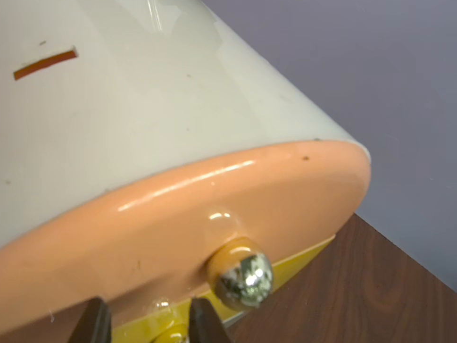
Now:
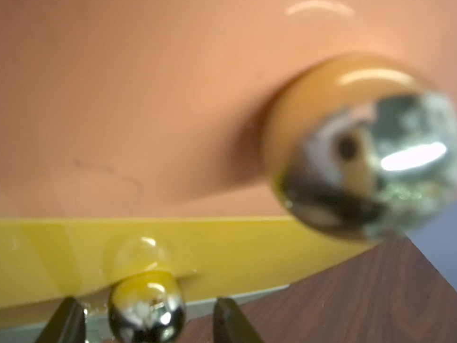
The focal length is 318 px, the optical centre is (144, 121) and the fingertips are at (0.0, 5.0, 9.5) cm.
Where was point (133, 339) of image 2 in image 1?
out of view
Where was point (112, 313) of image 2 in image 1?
out of view
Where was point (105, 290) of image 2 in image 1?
out of view
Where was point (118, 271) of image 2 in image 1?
[153, 333]
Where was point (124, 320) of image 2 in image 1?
out of view
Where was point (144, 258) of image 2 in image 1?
[166, 320]
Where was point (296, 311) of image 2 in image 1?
[285, 312]
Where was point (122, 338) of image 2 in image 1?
out of view
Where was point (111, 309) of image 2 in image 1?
out of view
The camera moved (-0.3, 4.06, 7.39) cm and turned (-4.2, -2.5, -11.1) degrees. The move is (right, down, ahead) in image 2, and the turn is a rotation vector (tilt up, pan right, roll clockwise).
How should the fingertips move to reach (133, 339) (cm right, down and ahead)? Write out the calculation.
Match in image 1: out of view, so can't triangulate
Depth by eye ≈ 9.3 cm
Right of the camera ≈ -0.3 cm
Down from the camera ≈ 5.9 cm
Offset = (right, down, depth) − fingertips = (-0.3, 5.9, 9.3) − (0.0, 5.0, 9.5) = (-0.3, 0.9, -0.2) cm
Between the fingers? yes
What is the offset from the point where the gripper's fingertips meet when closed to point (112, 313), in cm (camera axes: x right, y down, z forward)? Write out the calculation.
Match in image 1: out of view, so can't triangulate
Depth by eye ≈ 9.6 cm
Right of the camera ≈ -1.0 cm
Down from the camera ≈ 5.4 cm
Offset = (right, down, depth) − fingertips = (-1.0, 5.4, 9.6) − (0.0, 5.0, 9.5) = (-1.0, 0.4, 0.1) cm
Between the fingers? yes
